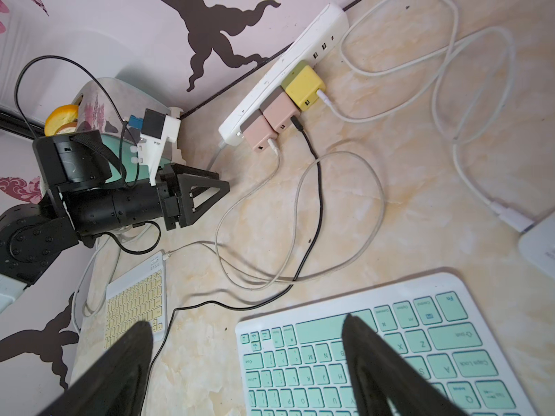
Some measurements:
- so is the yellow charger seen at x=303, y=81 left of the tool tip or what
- no
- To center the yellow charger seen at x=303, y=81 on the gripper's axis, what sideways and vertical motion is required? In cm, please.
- right by 7.7 centimetres, up by 8.1 centimetres
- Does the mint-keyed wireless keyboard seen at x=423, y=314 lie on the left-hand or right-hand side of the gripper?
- right
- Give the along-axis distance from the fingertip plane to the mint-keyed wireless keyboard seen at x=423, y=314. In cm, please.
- 7.7 centimetres
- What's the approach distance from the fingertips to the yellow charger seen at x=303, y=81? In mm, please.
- 291 millimetres
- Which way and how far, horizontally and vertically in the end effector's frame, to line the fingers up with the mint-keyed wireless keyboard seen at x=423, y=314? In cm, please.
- right by 15.3 centimetres, down by 8.4 centimetres
